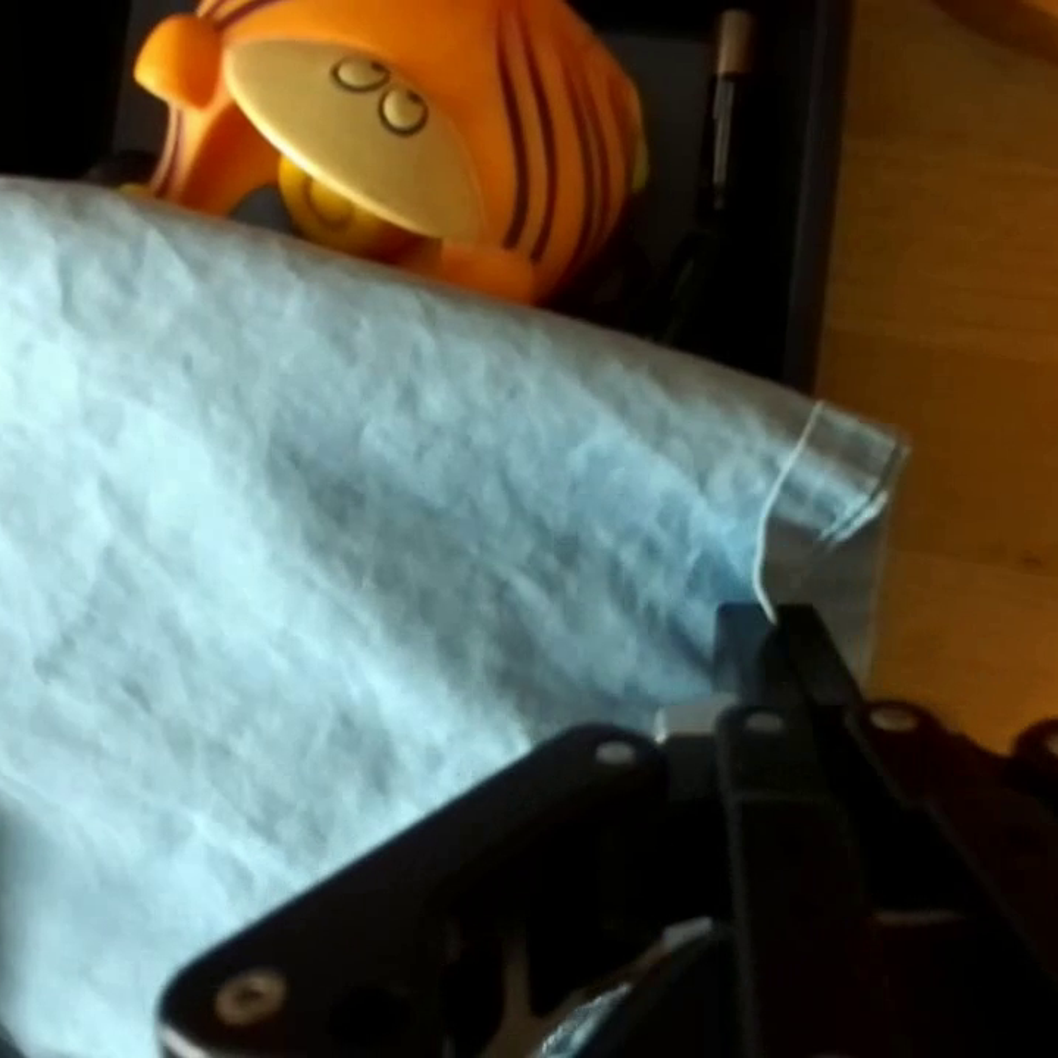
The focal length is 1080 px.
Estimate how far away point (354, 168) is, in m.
0.16
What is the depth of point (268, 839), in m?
0.17
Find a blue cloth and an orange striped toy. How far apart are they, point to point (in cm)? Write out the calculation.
Blue cloth: at (225, 560), depth ≈ 16.2 cm
Orange striped toy: at (548, 131), depth ≈ 17.3 cm
Gap across the image ≈ 8.4 cm
Depth gap = 17.3 - 16.2 = 1.1 cm
Distance = sqrt(gap across the image^2 + depth gap^2) = sqrt(8.4^2 + 1.1^2) = 8.5 cm
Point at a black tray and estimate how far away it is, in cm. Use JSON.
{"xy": [825, 160], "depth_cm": 18.3}
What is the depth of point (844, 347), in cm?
23.3
